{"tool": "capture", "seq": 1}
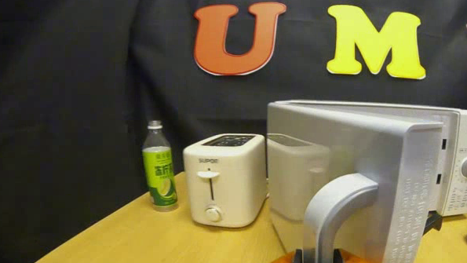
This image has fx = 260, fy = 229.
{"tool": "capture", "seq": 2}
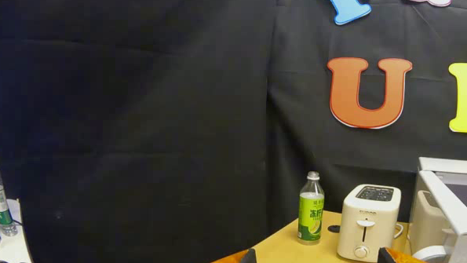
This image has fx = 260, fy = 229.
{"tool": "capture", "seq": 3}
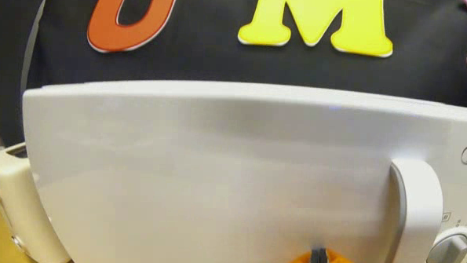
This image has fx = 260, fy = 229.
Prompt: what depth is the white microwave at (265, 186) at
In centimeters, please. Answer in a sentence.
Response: The white microwave at (265, 186) sits about 12.2 cm away.

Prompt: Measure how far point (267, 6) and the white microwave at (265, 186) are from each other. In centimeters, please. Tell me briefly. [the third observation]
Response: Close to 50.2 cm.

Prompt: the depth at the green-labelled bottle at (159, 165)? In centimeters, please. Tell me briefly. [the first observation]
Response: About 48.2 cm.

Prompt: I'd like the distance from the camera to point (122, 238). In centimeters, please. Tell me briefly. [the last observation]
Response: Looks like 15.9 cm.

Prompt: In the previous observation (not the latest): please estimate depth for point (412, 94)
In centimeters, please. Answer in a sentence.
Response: That's 67.7 cm.

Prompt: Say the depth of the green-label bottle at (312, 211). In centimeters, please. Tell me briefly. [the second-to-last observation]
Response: Looks like 51.9 cm.

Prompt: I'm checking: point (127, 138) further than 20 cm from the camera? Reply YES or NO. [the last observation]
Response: NO

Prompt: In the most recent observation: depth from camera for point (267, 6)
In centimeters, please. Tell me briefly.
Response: Looks like 48.9 cm.

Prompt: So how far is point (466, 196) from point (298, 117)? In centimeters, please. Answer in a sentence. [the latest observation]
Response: I'd say 11.7 cm.

